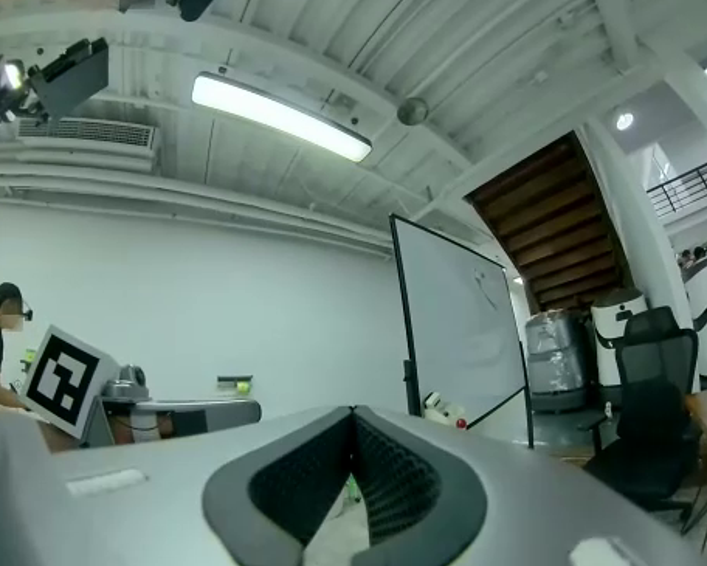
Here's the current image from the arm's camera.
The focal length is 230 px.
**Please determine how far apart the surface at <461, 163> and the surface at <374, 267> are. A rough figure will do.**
Somewhere around 1.8 m.

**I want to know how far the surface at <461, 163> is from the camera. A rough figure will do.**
It's 1.9 m away.

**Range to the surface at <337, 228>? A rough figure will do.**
Approximately 2.6 m.

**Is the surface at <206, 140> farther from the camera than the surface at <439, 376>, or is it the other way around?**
I'd go with the surface at <206, 140>.

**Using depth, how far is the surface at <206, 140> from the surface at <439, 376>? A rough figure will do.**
It comes to 2.3 m.

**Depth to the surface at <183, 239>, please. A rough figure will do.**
The surface at <183, 239> sits about 2.0 m away.

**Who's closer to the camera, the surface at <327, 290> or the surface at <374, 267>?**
The surface at <327, 290>, it seems.

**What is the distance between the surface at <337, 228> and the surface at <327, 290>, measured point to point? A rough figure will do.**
Around 0.7 m, point to point.

